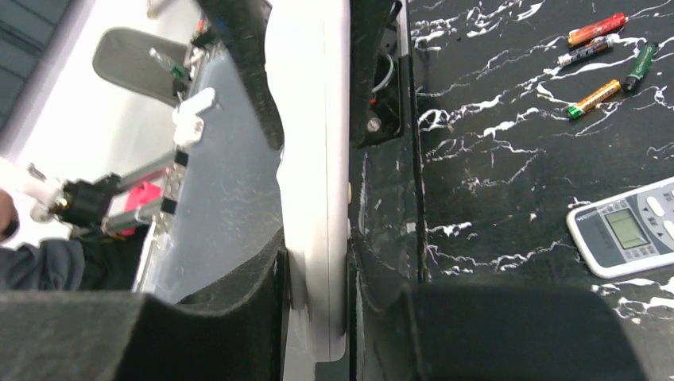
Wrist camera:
How much distance separates the camera from the point at (486, 28)? No need to be exact. Answer: 395mm
How much distance separates the camera from the point at (629, 202)? No need to be exact. Answer: 245mm
How much distance separates the camera from the point at (126, 121)? No need to be exact. Answer: 2033mm
How much distance separates the camera from the point at (103, 117)? No need to be exact. Answer: 1951mm
How much distance separates the camera from the point at (91, 117)? No need to be exact. Answer: 1912mm
How much distance separates the camera from the point at (539, 244)? No need to be exact. Answer: 284mm
